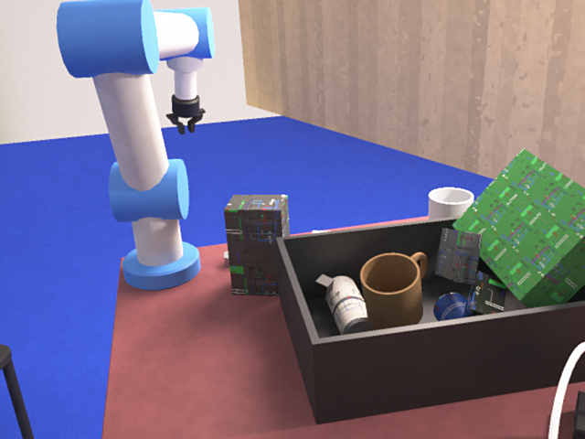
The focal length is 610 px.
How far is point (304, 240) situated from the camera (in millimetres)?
983

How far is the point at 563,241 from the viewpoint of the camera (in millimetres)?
778

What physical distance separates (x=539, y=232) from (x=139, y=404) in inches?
22.88

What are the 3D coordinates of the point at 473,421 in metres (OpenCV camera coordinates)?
(0.222, 0.248, 0.752)

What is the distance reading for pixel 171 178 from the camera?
1.03 metres

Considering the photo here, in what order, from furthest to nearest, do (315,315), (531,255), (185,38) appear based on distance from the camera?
1. (185,38)
2. (315,315)
3. (531,255)

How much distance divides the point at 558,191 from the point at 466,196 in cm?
32.1

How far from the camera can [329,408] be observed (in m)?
0.75

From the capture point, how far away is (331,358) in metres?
0.72

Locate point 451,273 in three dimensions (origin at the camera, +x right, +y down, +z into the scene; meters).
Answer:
(0.225, 0.077, 0.869)

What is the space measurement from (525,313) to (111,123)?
0.65m

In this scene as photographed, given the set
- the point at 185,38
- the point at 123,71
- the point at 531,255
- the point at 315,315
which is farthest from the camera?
the point at 185,38

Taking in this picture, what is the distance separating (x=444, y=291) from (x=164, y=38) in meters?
0.63

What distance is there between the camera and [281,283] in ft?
3.17

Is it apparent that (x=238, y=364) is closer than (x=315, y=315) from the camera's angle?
Yes

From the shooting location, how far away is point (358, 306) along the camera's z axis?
2.957ft

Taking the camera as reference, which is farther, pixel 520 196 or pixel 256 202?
pixel 256 202

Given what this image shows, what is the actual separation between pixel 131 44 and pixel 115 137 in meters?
0.18

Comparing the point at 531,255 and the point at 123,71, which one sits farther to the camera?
the point at 123,71

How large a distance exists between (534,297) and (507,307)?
0.20m

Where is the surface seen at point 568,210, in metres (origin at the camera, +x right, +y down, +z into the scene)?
(0.361, -0.011, 0.800)

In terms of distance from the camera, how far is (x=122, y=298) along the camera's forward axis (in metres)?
1.07

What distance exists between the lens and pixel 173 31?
1.08 m
